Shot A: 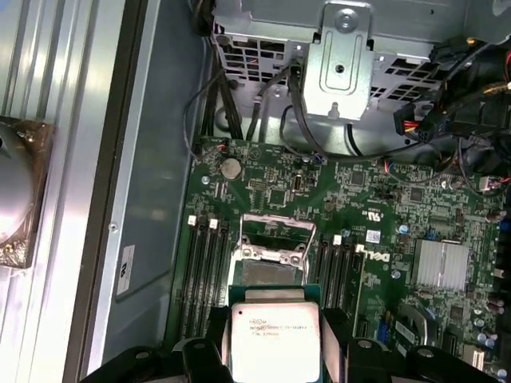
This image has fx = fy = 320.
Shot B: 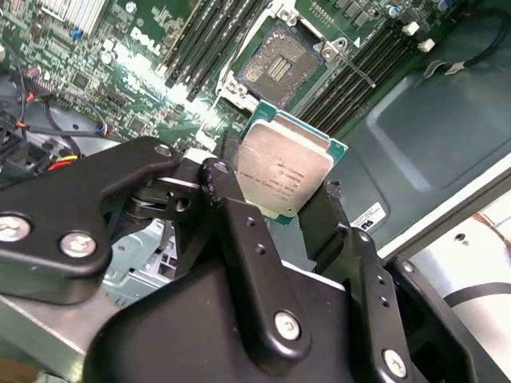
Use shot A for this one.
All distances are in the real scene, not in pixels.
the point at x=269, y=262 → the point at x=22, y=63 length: 35 centimetres
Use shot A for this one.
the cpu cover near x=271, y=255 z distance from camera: 30 centimetres
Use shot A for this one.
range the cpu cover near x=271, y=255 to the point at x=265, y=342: 15 centimetres
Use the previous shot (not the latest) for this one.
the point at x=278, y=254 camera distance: 30 centimetres
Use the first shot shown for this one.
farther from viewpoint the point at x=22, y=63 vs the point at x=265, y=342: the point at x=22, y=63
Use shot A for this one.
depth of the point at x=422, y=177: 30 centimetres
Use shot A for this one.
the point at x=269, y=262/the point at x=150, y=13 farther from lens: the point at x=269, y=262
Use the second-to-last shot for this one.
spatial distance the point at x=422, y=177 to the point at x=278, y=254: 16 centimetres
